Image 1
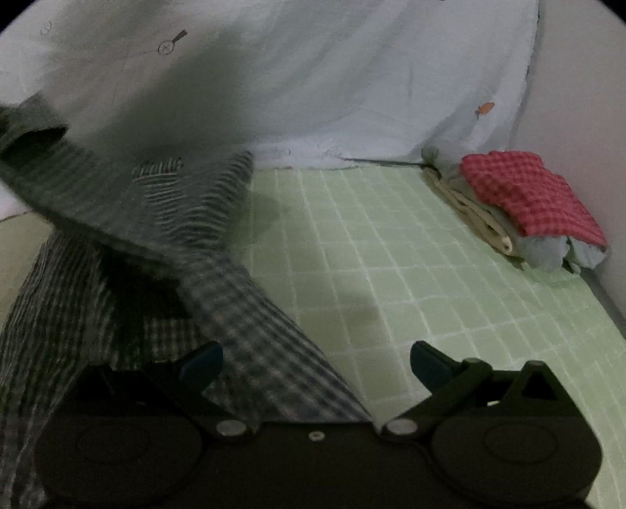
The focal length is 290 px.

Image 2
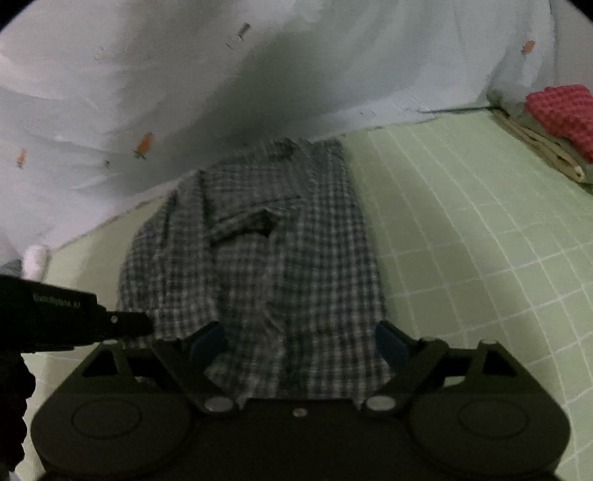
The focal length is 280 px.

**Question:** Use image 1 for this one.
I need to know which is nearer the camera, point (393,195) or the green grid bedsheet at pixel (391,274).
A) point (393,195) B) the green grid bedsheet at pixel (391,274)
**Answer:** B

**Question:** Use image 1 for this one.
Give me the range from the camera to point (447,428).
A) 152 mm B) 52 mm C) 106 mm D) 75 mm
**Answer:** B

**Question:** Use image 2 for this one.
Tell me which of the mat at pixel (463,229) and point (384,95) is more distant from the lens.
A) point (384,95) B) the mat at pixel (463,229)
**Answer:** A

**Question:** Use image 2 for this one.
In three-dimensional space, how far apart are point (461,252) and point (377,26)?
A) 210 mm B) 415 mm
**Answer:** B

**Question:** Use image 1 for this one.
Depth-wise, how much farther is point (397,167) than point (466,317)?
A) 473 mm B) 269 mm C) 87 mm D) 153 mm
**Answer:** B

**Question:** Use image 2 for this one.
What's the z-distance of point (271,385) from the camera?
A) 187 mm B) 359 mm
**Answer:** A

